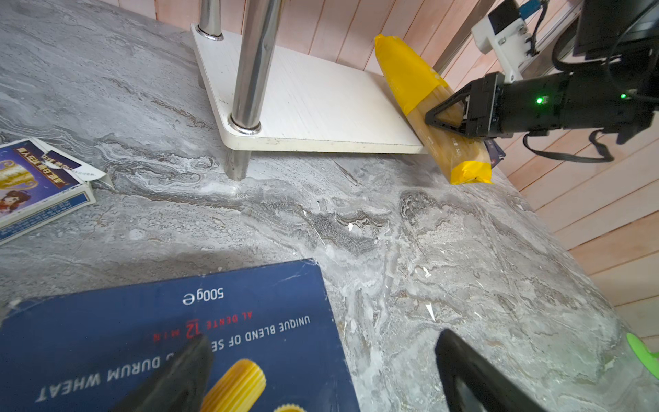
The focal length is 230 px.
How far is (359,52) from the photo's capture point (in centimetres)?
54.2

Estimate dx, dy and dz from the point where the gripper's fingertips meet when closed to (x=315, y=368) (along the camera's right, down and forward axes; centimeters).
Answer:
(-0.3, 2.6, 2.8)

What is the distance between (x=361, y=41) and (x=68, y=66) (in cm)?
50.4

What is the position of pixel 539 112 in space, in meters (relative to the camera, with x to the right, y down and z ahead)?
(0.242, -0.105, 0.258)

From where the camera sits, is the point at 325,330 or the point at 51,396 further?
the point at 325,330

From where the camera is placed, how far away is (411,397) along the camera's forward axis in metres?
0.208

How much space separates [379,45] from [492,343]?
0.466m

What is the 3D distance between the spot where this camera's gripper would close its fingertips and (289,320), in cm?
4.0

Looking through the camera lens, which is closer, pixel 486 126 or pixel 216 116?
pixel 216 116

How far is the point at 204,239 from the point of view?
0.210 meters

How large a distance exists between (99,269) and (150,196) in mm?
68

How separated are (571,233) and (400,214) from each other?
596 mm

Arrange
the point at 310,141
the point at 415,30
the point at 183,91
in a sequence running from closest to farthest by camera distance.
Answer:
1. the point at 310,141
2. the point at 183,91
3. the point at 415,30

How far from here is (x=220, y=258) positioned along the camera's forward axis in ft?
0.679

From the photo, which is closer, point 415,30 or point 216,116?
point 216,116

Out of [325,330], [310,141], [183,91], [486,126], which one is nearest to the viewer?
[325,330]

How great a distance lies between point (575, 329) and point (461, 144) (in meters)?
0.352

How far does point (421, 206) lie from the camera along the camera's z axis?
15.40 inches

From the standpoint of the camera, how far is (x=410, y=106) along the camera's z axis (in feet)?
1.244

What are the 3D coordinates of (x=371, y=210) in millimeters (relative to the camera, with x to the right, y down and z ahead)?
(69, -3, 330)

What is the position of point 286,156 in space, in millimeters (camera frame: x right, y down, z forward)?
(-50, -71, 317)

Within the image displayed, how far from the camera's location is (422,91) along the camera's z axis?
366 millimetres

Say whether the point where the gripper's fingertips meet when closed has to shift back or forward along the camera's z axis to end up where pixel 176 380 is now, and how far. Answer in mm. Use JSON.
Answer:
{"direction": "back", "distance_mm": 24}

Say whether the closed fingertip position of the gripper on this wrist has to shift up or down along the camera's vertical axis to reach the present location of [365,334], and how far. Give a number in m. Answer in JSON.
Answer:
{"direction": "down", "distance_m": 0.059}

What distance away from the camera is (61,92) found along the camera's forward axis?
23.2cm

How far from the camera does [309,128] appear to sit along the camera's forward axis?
261 mm

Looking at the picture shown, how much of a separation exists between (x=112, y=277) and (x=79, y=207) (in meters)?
0.062
